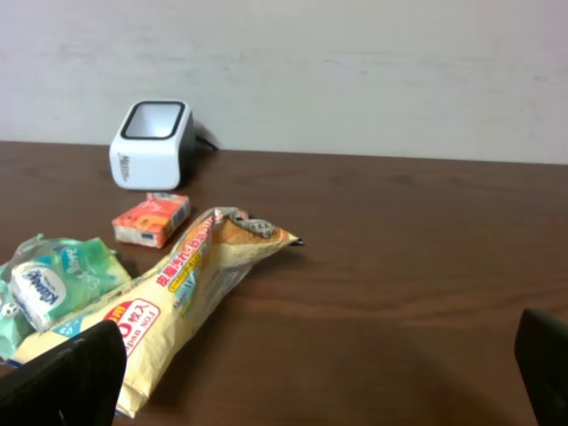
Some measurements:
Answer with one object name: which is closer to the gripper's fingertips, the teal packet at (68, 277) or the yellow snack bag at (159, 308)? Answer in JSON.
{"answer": "yellow snack bag"}
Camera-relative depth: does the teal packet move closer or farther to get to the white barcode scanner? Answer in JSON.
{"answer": "farther"}
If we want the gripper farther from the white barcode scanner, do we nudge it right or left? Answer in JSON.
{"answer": "right"}
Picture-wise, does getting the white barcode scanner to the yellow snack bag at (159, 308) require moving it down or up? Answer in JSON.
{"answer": "down"}
